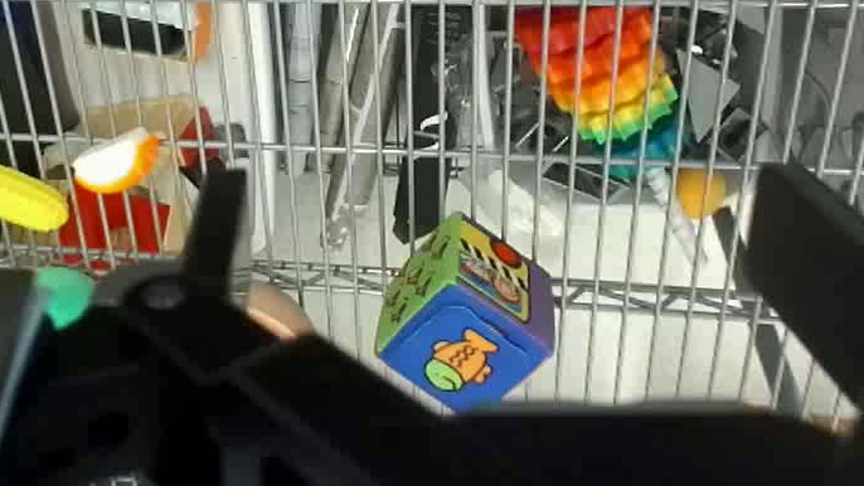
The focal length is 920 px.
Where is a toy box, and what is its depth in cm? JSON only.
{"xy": [467, 325], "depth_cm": 51.1}
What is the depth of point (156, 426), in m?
0.115
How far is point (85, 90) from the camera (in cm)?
109.4
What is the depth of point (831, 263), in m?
0.136
